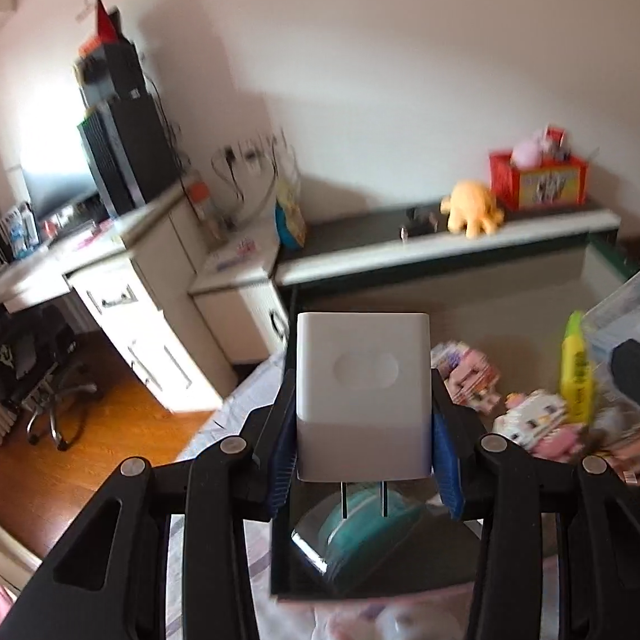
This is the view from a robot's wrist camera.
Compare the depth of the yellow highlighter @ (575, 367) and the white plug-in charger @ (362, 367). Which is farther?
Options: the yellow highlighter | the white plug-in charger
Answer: the yellow highlighter
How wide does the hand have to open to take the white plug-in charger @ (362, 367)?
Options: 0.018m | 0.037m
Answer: 0.037m
